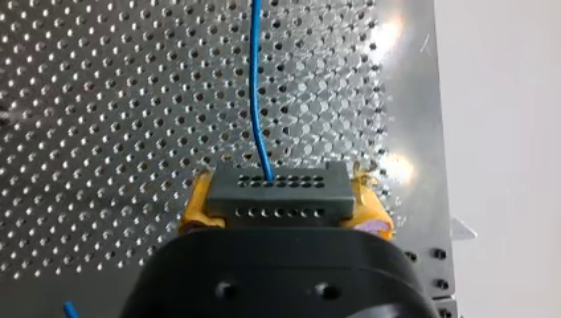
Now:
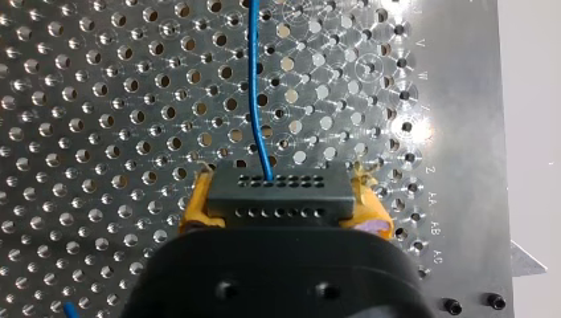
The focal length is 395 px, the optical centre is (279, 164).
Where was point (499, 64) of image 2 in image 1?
[439, 93]
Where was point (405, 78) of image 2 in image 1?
[378, 100]
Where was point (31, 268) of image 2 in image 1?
[115, 223]
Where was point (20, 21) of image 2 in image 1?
[126, 52]
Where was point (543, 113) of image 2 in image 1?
[469, 126]
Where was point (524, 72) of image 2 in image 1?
[456, 99]
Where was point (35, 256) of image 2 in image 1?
[119, 214]
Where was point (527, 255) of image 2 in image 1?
[462, 224]
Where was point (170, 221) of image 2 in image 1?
hidden
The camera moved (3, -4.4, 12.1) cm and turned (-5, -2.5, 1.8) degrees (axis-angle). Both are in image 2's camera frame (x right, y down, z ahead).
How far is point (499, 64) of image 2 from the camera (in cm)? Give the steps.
In image 1: (439, 93)
Lens distortion: small
With the camera's turn undone = (439, 93) rotated by (5, 2.5, -1.8) degrees = (460, 50)
Shift in x = 460 - 499 = -39 px
Pixels from centre = 460 - 279 = 181 px
Depth = (focal length · move right - pixels from centre · move ahead) / shift = (395 · 3 - 181 · 12.1) / (-39) = (1185 - 2190.1) / (-39) = -1005.1 / (-39) = 25.8 cm
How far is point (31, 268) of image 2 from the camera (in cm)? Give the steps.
In image 1: (115, 223)
Lens distortion: small
With the camera's turn undone = (115, 223) rotated by (5, 2.5, -1.8) degrees = (138, 192)
Shift in x = 138 - 31 = 107 px
Pixels from centre = 138 - 279 = -141 px
Depth = (focal length · move right - pixels from centre · move ahead) / shift = (395 · 3 - (-141) · 12.1) / 107 = (1185 - (-1706.1)) / 107 = 2891.1 / 107 = 27.0 cm
